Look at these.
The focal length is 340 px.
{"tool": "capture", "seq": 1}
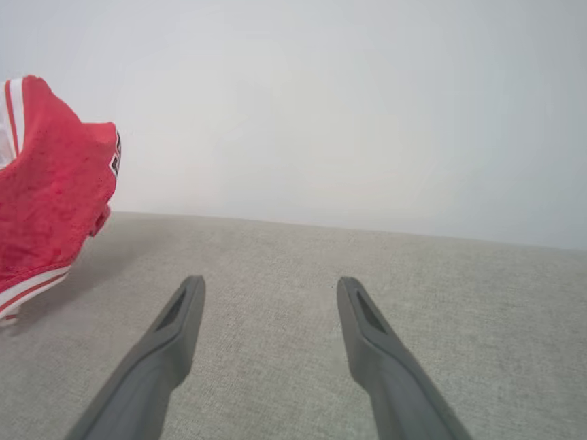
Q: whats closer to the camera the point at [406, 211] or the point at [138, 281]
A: The point at [138, 281].
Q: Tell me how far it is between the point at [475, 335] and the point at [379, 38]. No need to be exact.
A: Around 380 millimetres.
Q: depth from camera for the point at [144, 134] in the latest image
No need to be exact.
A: Around 622 millimetres.
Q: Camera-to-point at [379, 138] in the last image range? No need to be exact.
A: Around 496 millimetres.
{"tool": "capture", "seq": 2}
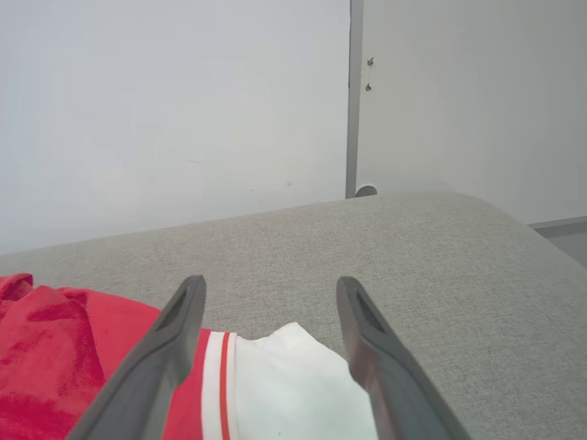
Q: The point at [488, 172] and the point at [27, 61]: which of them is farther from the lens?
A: The point at [488, 172].
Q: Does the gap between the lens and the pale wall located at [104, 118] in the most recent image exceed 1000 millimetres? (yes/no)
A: No.
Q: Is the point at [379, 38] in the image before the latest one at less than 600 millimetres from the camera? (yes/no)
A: Yes.
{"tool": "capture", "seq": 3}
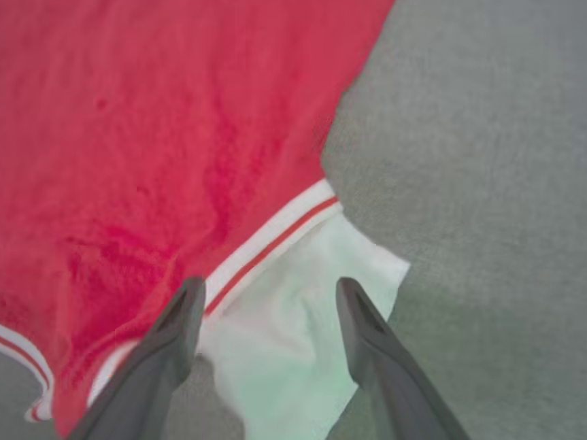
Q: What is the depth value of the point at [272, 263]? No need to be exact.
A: Around 175 millimetres.
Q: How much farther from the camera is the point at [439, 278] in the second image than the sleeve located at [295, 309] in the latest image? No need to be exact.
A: 119 millimetres.
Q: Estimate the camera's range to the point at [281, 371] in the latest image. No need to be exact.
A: Around 165 millimetres.
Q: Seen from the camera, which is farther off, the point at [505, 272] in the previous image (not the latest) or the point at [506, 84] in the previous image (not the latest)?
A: The point at [506, 84] in the previous image (not the latest).
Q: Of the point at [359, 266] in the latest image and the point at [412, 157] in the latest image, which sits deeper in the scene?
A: The point at [412, 157] in the latest image.
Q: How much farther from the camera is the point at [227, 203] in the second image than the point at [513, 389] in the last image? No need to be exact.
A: 409 millimetres.
